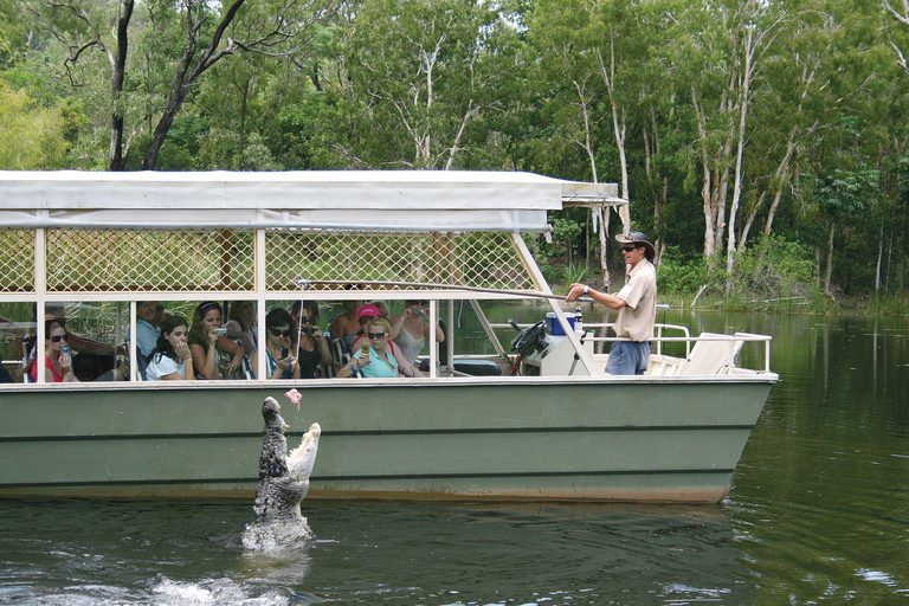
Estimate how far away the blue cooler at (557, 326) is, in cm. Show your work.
Edges: (545, 320), (575, 320)
Real span ≈ 24.8 cm
Span in pixels = 575 - 545 = 30 px
Focal length ≈ 1800 px
Distance = focal length · real span / span in pixels = 1800 · 24.8 / 30 = 1488.0 cm
